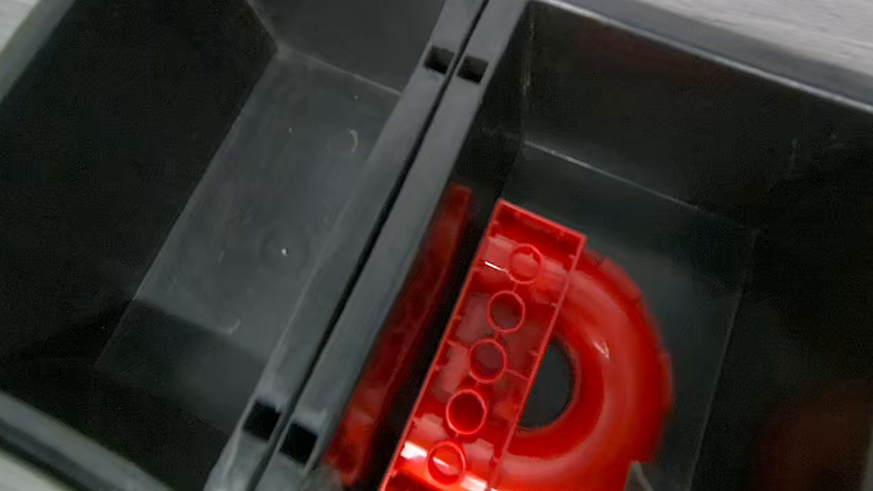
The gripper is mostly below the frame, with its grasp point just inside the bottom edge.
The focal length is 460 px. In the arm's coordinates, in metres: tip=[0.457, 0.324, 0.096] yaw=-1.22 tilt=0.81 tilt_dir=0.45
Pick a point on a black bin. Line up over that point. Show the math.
Black bin: at (134, 218)
Going straight down, the gripper lands at: (500, 456)
Gap right in the picture ~ -0.136 m
Gap up in the picture ~ 0.076 m
Picture right, in the arm's axes = (cos(yaw), sin(yaw)) = (cos(-1.22), sin(-1.22)) = (0.344, -0.939)
Picture up, in the arm's axes = (-sin(yaw), cos(yaw)) = (0.939, 0.344)
Move = gap right * picture right + gap up * picture up = -0.136 * (0.344, -0.939) + 0.076 * (0.939, 0.344) = (0.025, 0.154) m
New position = tip + move = (0.457, 0.324) + (0.025, 0.154) = (0.482, 0.478) m
Length of the move = sqrt(0.025**2 + 0.154**2) = 0.156 m
Already lined up (within 0.02 m)? 0.156 >= 0.02, so no
